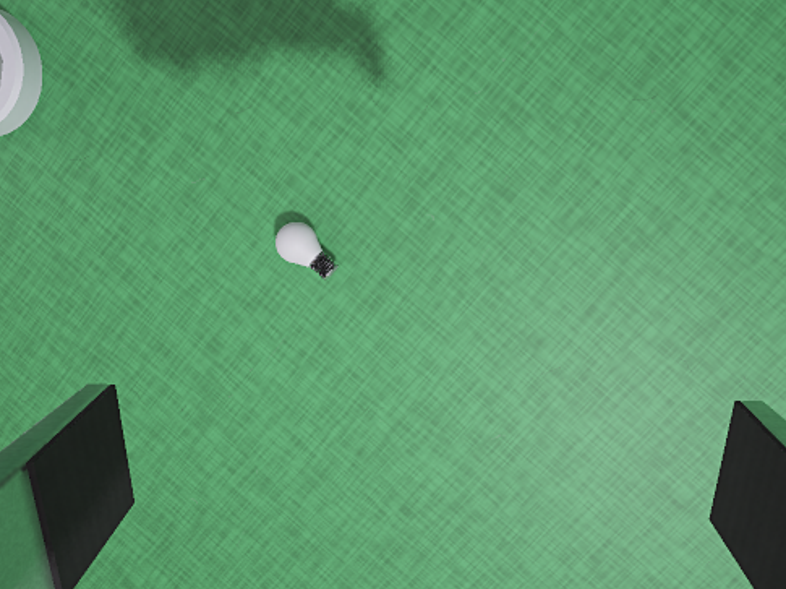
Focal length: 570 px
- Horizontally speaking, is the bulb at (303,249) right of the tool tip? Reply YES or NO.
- NO
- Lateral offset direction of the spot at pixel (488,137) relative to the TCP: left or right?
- right
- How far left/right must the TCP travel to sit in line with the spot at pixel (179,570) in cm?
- left 18.3 cm
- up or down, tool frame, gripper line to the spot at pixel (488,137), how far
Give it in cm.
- up 2.9 cm
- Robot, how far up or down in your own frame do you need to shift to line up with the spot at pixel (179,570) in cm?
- down 28.2 cm
